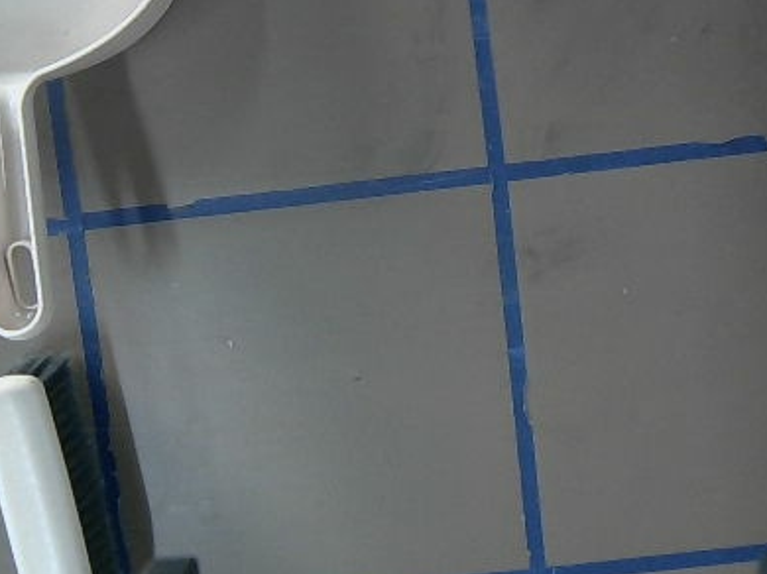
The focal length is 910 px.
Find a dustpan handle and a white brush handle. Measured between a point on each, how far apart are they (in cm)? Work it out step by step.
Dustpan handle: at (6, 205), depth ≈ 45.9 cm
White brush handle: at (12, 405), depth ≈ 47.3 cm
Offset across the image ≈ 10.4 cm
Depth offset = 47.3 - 45.9 = 1.4 cm
Straight-line distance = √(offset across the image² + depth offset²) = √(10.4² + 1.4²) = 10.5 cm
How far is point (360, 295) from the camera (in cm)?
52.1
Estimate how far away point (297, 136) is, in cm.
51.4
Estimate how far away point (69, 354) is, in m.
0.525
